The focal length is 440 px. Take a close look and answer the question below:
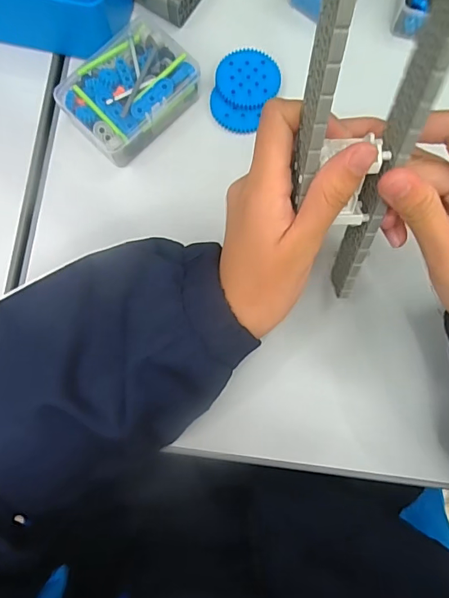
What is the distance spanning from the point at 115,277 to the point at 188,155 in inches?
5.29

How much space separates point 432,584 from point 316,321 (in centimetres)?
19.1

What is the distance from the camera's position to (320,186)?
0.692ft

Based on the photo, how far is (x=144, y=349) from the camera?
24.3cm

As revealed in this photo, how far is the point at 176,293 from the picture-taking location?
0.26 metres

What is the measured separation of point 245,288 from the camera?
0.23 meters

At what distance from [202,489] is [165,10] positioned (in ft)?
1.33

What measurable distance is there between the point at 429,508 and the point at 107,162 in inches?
17.67

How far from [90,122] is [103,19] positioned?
7.3cm

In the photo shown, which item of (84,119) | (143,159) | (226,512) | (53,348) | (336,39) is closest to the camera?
(336,39)

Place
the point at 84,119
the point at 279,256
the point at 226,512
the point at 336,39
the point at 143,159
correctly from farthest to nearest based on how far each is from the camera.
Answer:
the point at 226,512
the point at 143,159
the point at 84,119
the point at 279,256
the point at 336,39

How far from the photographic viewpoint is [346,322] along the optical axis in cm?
32.9

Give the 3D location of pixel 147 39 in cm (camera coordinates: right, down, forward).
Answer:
(-5.7, -19.4, 32.7)

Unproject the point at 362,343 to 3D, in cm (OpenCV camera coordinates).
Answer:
(10.3, 3.3, 32.8)

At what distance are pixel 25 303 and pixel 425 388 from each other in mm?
283

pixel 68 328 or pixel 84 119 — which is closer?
pixel 68 328

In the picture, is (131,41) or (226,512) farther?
(226,512)

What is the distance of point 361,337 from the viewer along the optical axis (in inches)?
12.94

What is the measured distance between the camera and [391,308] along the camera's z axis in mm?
329

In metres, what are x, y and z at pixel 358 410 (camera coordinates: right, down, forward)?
(0.098, 0.082, 0.322)

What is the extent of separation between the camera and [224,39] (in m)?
0.36

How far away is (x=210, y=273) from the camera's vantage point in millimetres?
253

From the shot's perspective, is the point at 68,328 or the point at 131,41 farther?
the point at 131,41
